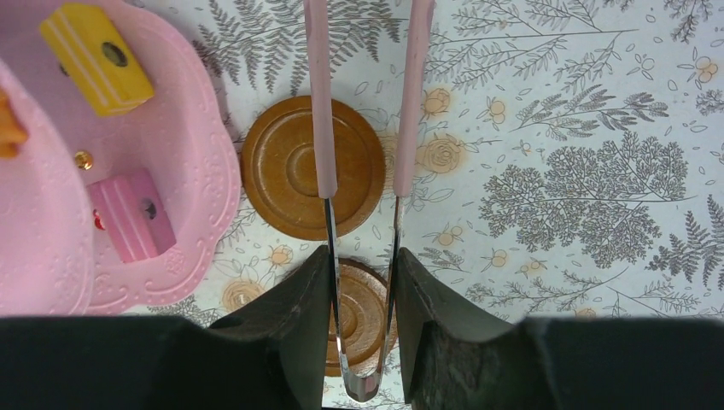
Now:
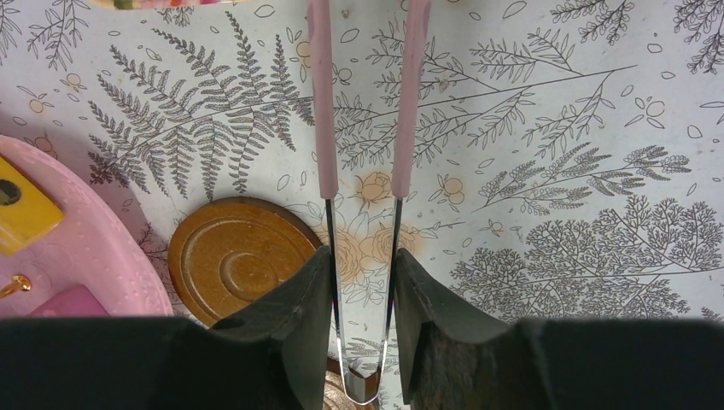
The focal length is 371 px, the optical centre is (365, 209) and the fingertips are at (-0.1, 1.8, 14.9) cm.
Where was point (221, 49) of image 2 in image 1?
out of view
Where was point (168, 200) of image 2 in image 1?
[254, 93]
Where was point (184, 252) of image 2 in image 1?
[259, 141]
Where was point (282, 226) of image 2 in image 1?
[356, 122]
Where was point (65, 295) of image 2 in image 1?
[122, 180]
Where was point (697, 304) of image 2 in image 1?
[667, 230]
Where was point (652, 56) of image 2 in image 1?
[649, 24]
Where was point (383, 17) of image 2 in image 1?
out of view
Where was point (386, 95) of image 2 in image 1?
[458, 26]
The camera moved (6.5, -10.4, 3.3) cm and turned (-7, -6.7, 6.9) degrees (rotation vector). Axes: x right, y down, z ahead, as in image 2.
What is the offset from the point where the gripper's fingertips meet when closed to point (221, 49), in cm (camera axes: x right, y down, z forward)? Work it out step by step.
Same point in image 1: out of view, so can't triangulate
Depth by eye ≈ 19.6 cm
Right of the camera ≈ -7.7 cm
Down from the camera ≈ -8.6 cm
From the fingertips = (right, down, depth) - fingertips = (-7.7, -8.6, 19.6) - (-0.1, 1.8, 14.9) = (-7.6, -10.4, 4.7) cm
Between the fingers? no
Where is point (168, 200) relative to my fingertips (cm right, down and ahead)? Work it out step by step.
Same point in image 1: (254, 93)
Lens distortion: small
Corrected for the turn = (254, 93) rotated by (7, 6.7, -6.9) degrees = (280, 58)
Shift in y = 58 - 200 = -142 px
Pixels from centre = 58 - 209 = -151 px
Depth = (focal length × move down - pixels from centre × move ahead) / shift = (371 × (-10.4) - (-151) × 3.3) / (-142) = (-3858.4 - (-498.3)) / (-142) = -3360.1 / (-142) = 23.7 cm
Right of the camera = (x - centre x) × depth / focal length = (168 - 365) × 23.7 / 371 = -12.6 cm
Down from the camera = (y - centre y) × depth / focal length = (200 - 209) × 23.7 / 371 = -0.6 cm
From the fingertips = (right, down, depth) - fingertips = (-12.6, -0.6, 23.7) - (-0.1, 1.8, 14.9) = (-12.5, -2.4, 8.8) cm
Between the fingers? no
